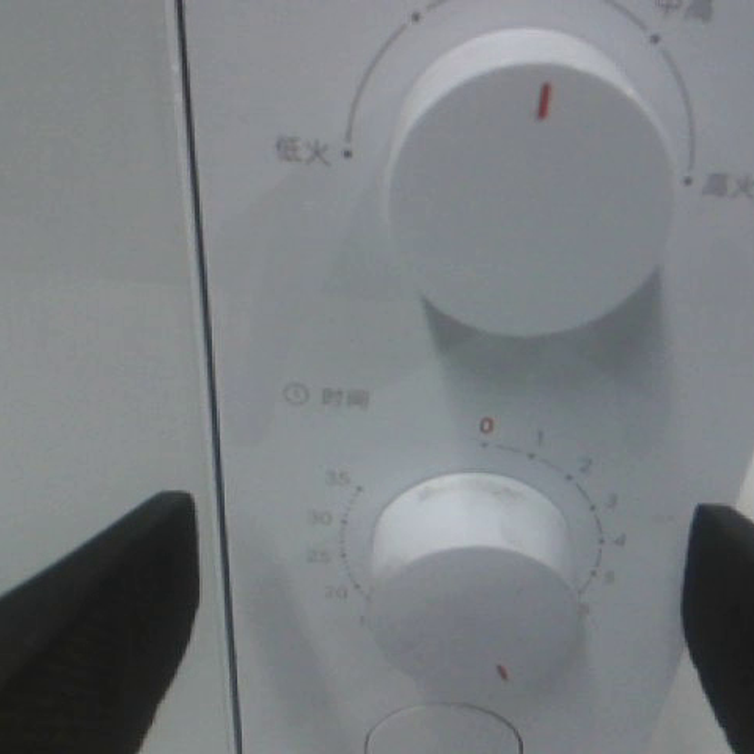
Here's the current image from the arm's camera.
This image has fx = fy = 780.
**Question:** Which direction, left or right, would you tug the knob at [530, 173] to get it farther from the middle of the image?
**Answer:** Right

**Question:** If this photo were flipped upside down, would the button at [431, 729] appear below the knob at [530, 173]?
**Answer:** No

